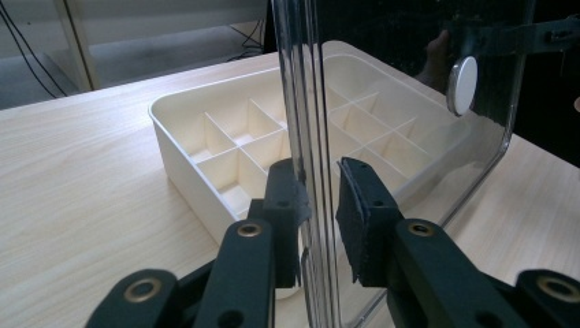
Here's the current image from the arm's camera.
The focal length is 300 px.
distance from camera to point x=100, y=33 - 126.0 centimeters.
point x=49, y=116 / point x=29, y=22 distance - 108.4 centimeters.
the tray @ x=226, y=144 camera distance - 29.4 centimeters.
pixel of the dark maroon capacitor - Not in this picture.
